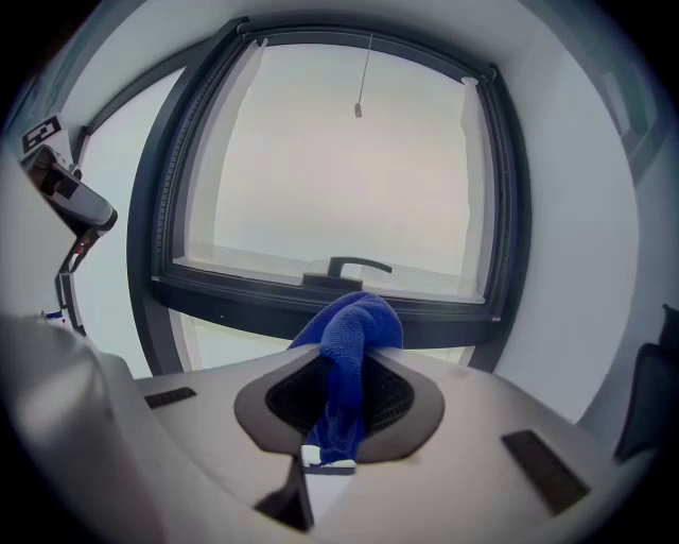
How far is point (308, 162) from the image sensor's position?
0.305 metres

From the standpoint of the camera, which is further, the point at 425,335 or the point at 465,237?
the point at 465,237

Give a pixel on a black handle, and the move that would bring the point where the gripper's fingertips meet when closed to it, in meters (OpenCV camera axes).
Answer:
[338, 267], offset (0.001, -0.053, 0.198)

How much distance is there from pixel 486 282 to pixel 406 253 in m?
0.229

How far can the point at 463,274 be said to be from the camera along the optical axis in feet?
1.167

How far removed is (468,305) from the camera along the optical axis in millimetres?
312

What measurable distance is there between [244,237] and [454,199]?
505 millimetres

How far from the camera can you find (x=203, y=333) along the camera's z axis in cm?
33.9

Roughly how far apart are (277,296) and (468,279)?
45.2cm

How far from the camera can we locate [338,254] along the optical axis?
335 millimetres

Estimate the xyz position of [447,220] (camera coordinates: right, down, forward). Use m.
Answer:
(0.253, -0.112, 0.337)

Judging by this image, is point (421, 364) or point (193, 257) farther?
point (193, 257)

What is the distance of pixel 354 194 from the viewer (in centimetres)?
32.0

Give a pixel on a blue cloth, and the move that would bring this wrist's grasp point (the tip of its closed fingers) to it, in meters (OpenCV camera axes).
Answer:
[355,318], offset (0.015, -0.023, -0.014)

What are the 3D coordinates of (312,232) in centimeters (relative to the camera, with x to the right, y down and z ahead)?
(-6.2, -7.3, 32.7)

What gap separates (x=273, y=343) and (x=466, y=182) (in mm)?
634

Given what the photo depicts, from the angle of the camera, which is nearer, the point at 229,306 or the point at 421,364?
the point at 421,364

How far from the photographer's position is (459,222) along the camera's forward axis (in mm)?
340

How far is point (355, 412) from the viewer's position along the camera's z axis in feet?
0.270
